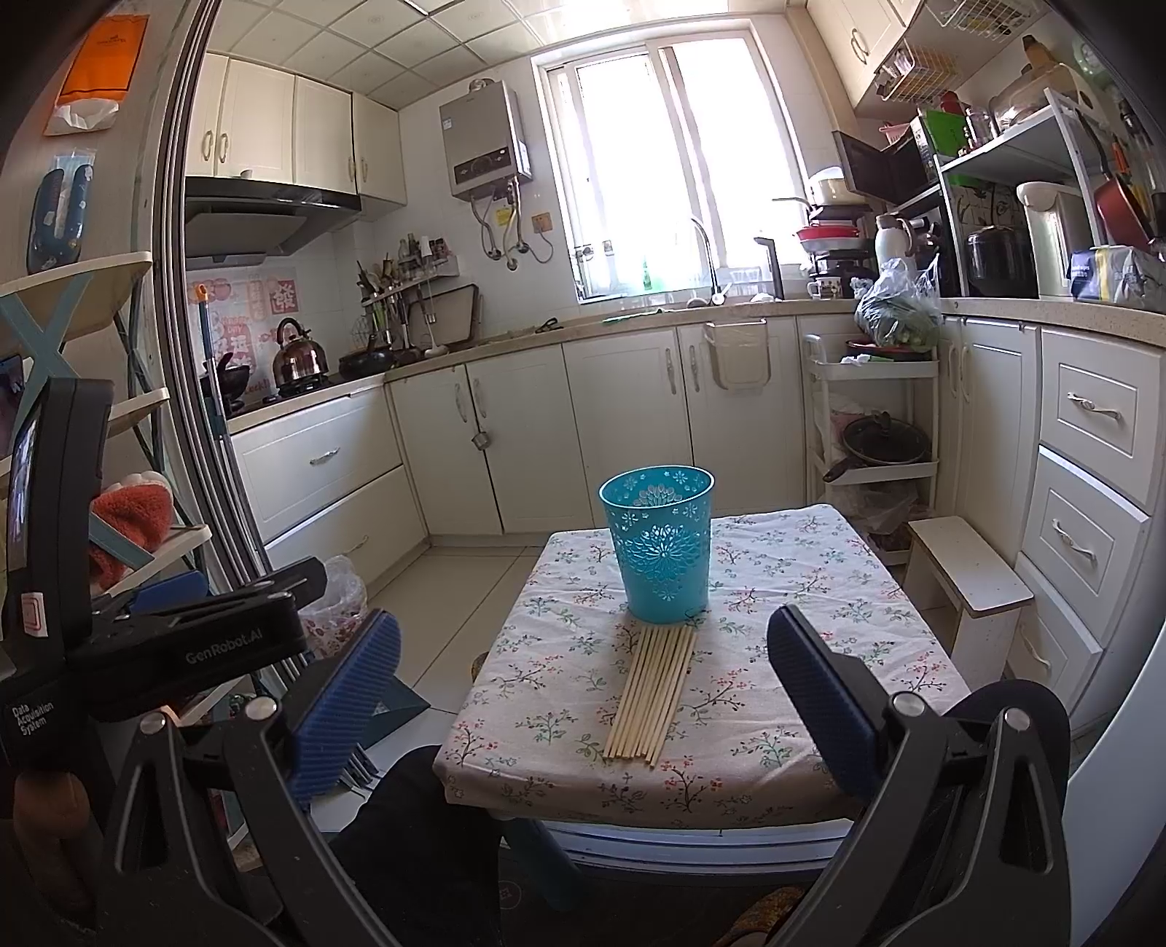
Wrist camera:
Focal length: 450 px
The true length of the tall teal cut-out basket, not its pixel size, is 0.19 m.
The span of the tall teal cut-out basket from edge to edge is 0.11 m.
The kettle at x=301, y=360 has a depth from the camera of 1.43 m.
